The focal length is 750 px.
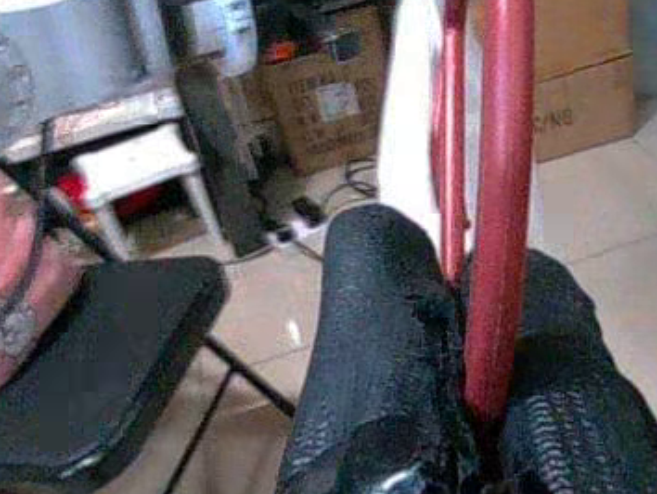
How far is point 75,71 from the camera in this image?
30.1 cm

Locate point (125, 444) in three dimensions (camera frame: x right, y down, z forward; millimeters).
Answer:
(-222, 217, 868)

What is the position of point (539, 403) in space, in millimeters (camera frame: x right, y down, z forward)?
(18, 13, 63)

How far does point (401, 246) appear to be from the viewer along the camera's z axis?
8.8 cm

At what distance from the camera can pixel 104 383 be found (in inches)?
35.70

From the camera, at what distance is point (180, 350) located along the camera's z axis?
94.6 centimetres

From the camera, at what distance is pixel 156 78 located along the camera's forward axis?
32.1 cm

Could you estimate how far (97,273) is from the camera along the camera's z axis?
106.1cm

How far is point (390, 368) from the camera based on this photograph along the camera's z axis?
0.065m

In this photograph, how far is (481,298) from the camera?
0.201 ft

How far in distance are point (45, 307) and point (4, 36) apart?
2.475 ft

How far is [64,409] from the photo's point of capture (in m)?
0.898

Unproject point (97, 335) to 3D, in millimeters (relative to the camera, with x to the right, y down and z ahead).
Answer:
(-283, 108, 969)

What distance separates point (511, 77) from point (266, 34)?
0.273 meters
